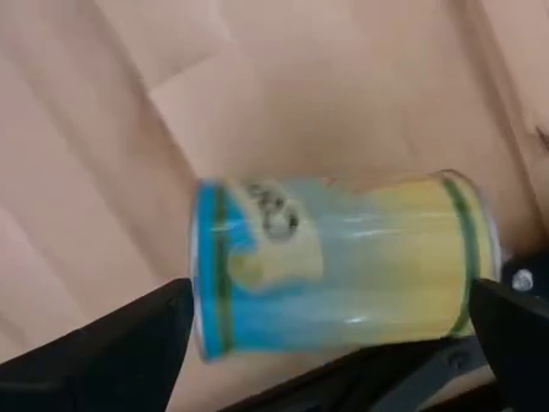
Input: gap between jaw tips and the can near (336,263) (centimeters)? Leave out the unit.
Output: 1.0
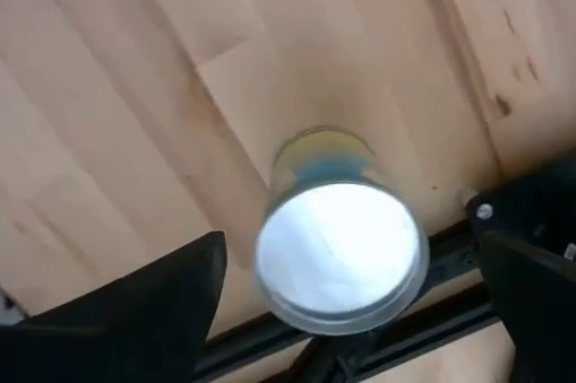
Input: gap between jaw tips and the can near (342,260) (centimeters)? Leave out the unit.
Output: 2.9
